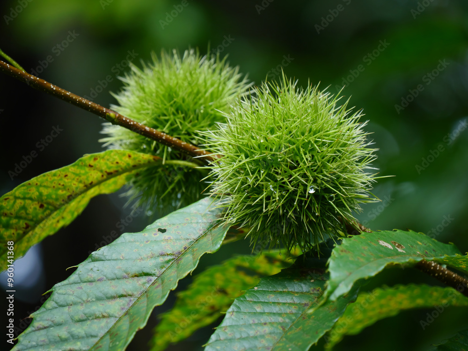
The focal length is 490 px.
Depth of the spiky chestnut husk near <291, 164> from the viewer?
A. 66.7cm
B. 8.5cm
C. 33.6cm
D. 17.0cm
D
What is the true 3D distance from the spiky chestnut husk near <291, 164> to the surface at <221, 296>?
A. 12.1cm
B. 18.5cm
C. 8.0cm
C
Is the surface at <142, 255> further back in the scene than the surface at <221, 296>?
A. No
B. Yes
A
